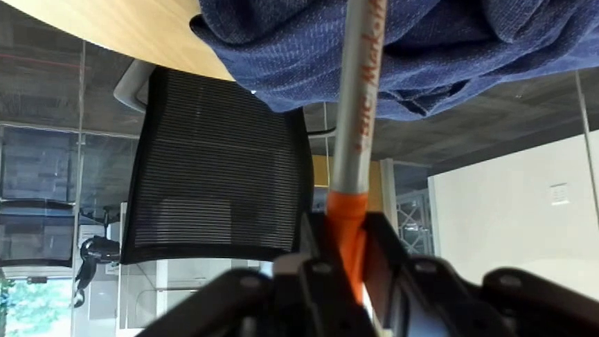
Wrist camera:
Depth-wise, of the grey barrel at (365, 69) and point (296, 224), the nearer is the grey barrel at (365, 69).
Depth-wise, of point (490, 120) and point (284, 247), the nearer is point (284, 247).
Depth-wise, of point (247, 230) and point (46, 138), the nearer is point (247, 230).
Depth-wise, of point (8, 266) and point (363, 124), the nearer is point (363, 124).
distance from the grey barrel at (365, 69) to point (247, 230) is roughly 1.12 m
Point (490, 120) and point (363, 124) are 4.68 m apart.
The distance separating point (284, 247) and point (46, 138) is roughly 3.09 m.
